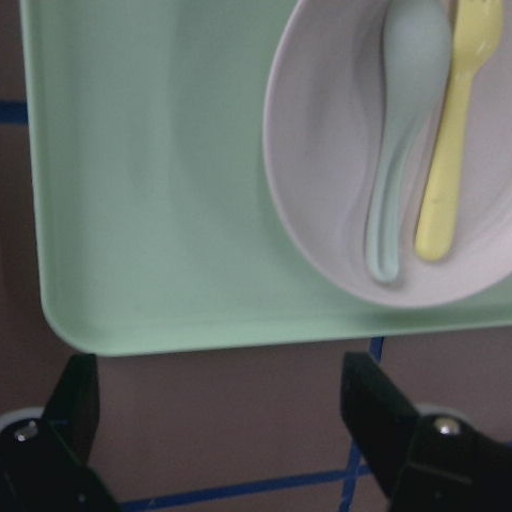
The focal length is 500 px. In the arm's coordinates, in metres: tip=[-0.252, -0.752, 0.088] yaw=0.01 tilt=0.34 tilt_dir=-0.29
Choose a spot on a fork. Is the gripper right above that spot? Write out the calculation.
Fork: at (452, 129)
Where the gripper would land: (155, 286)
Gap right in the image ~ 0.149 m
Gap up in the image ~ 0.068 m
Image right, in the arm's axes = (cos(yaw), sin(yaw)) = (cos(0.01), sin(0.01)) = (1.000, 0.010)
Image up, in the arm's axes = (-sin(yaw), cos(yaw)) = (-0.010, 1.000)
Move = gap right * image right + gap up * image up = 0.149 * (1.000, 0.010) + 0.068 * (-0.010, 1.000) = (0.148, 0.069) m
Goal = tip + move = (-0.252, -0.752) + (0.148, 0.069) = (-0.104, -0.683) m
Length of the move = sqrt(0.148**2 + 0.069**2) = 0.163 m
Lined up (within 0.02 m)? 0.163 >= 0.02, so no
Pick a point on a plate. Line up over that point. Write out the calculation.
Plate: at (313, 160)
Where the gripper would land: (155, 286)
Gap right in the image ~ 0.073 m
Gap up in the image ~ 0.056 m
Image right, in the arm's axes = (cos(yaw), sin(yaw)) = (cos(0.01), sin(0.01)) = (1.000, 0.010)
Image up, in the arm's axes = (-sin(yaw), cos(yaw)) = (-0.010, 1.000)
Move = gap right * image right + gap up * image up = 0.073 * (1.000, 0.010) + 0.056 * (-0.010, 1.000) = (0.072, 0.057) m
Goal = tip + move = (-0.252, -0.752) + (0.072, 0.057) = (-0.180, -0.695) m
Length of the move = sqrt(0.072**2 + 0.057**2) = 0.092 m
Lined up already (within 0.02 m)? 0.092 >= 0.02, so no
